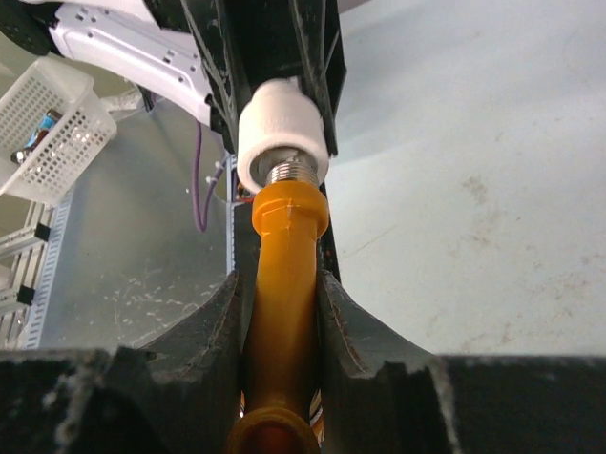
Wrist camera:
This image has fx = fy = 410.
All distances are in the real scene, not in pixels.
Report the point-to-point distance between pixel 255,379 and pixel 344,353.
0.036 m.

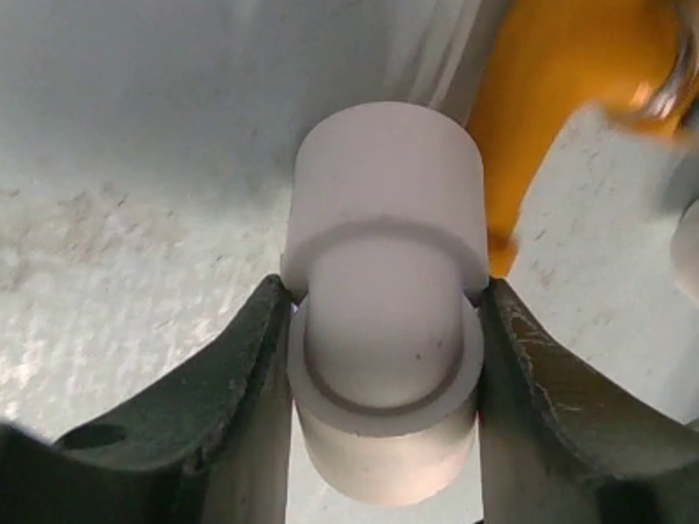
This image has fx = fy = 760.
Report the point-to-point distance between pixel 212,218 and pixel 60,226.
0.029 m.

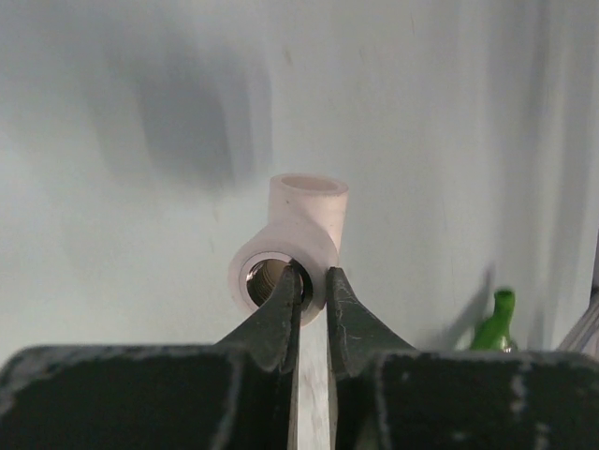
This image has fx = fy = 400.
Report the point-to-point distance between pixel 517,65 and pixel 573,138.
0.192 m.

